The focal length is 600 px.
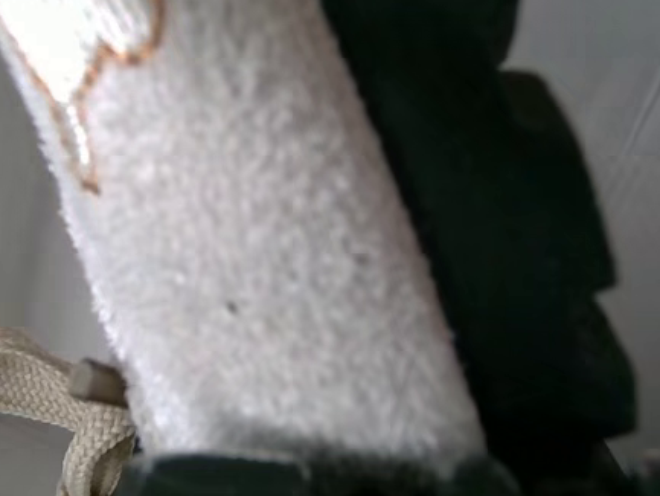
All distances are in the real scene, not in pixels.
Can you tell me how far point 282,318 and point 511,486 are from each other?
26 millimetres

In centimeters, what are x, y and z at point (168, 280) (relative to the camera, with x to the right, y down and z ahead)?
(-1.6, 0.3, 6.0)

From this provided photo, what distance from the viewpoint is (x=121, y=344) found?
0.227ft

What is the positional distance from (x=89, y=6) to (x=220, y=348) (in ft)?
0.11

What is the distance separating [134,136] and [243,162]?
0.038 ft

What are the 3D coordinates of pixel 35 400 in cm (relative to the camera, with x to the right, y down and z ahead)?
(-5.2, 2.7, 10.4)

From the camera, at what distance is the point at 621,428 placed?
64mm

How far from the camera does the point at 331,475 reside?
60 millimetres

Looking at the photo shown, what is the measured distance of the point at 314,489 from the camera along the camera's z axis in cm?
5.8

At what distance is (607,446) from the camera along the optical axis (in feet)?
0.22

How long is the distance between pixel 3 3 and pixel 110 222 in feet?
0.08

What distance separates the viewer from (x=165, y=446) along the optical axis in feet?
0.22

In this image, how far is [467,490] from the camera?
5.7 centimetres

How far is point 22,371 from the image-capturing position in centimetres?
10.2

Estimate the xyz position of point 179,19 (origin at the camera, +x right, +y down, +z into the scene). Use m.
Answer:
(-0.012, -0.019, 0.048)

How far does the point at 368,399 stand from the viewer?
5.6cm
